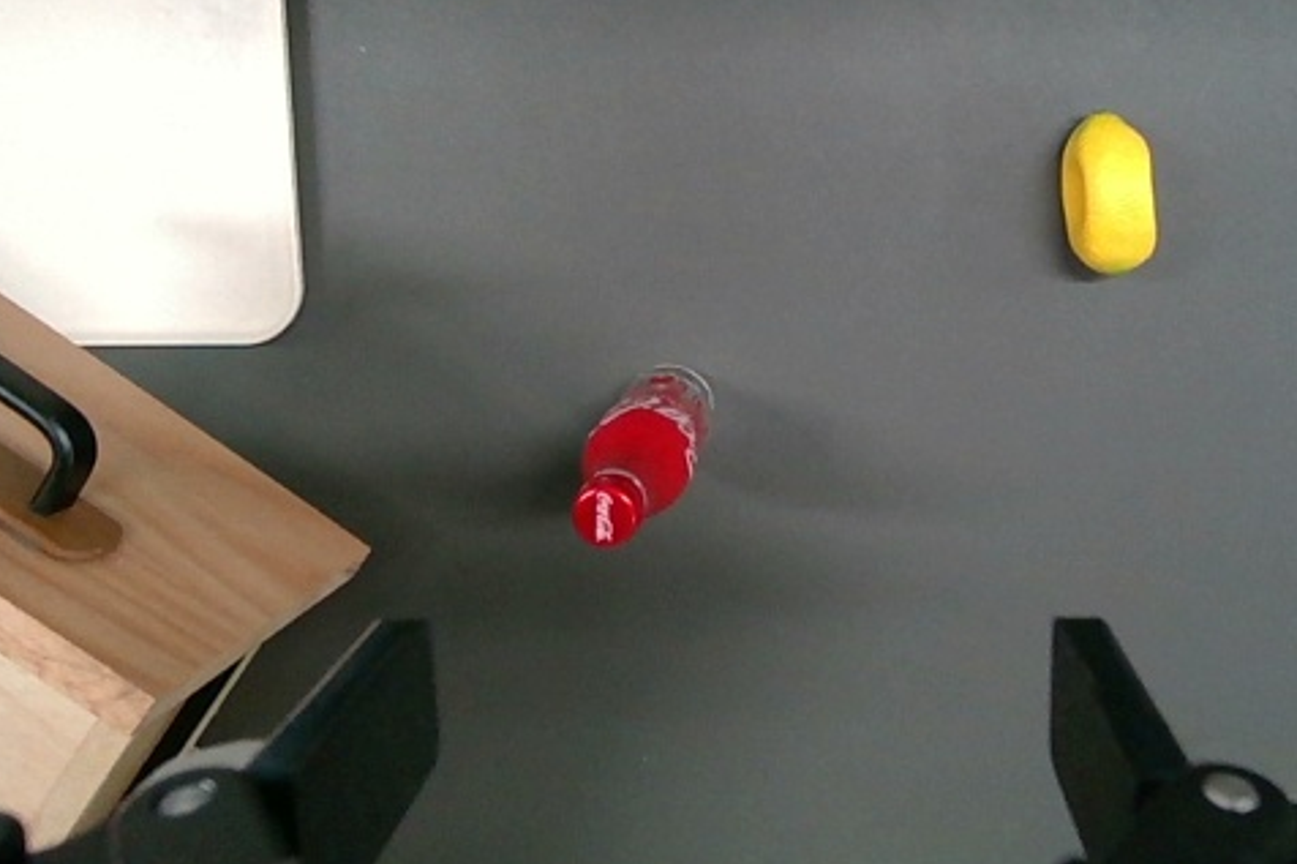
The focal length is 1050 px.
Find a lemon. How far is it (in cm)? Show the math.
Position in the image: (1110, 192)
Edge pixels: (1102, 112), (1114, 273)
Apparent span = √((1114 − 1102)² + (273 − 112)²) = 161 px
Actual span ≈ 8.6 cm
Distance = focal length × actual span / apparent span = 1050 × 8.6 / 161 = 56.1 cm
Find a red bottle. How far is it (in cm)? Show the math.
Position in the image: (641, 456)
Edge pixels: (586, 439), (692, 475)
Apparent span = √((692 − 586)² + (475 − 439)²) = 112 px
Actual span ≈ 5.2 cm
Distance = focal length × actual span / apparent span = 1050 × 5.2 / 112 = 48.8 cm
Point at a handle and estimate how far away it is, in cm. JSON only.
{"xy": [66, 434], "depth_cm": 34.4}
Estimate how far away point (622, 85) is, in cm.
59.3
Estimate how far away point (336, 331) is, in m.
0.61
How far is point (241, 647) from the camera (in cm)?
36.3
